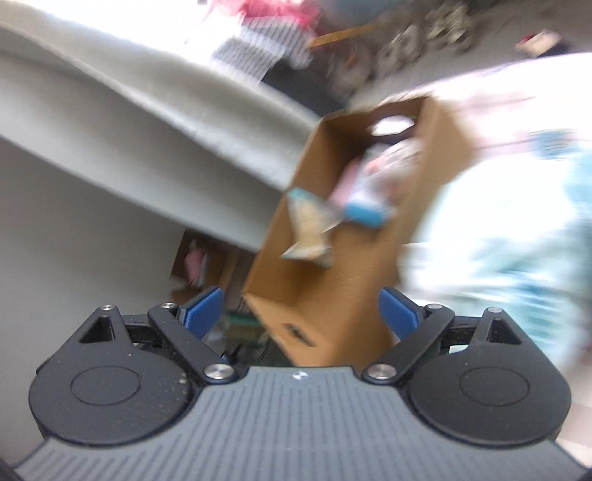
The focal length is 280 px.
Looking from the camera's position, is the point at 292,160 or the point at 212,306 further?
the point at 292,160

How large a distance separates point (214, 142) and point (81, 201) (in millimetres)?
905

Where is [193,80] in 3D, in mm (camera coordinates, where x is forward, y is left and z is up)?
(733, 334, 458)

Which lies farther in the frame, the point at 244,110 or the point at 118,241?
the point at 118,241

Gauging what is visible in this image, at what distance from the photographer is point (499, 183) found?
0.20m

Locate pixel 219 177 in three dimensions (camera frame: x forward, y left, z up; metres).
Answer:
(0.885, 0.269, 0.163)

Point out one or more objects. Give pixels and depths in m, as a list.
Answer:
- white plastic bag [511,237]: 0.172 m

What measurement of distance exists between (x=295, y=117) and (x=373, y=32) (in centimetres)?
98.5

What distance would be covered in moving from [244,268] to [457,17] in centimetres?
148.0

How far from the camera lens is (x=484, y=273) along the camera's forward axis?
0.18 meters

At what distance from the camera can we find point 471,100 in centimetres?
36.1

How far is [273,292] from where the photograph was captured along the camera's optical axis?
1.776 ft

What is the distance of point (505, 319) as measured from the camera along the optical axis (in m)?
0.07

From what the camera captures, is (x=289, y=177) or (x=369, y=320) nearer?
(x=369, y=320)

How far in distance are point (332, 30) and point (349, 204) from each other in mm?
1533

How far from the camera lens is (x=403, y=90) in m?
1.14

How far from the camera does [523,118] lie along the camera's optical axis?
0.894ft

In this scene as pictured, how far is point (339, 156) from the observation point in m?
0.55
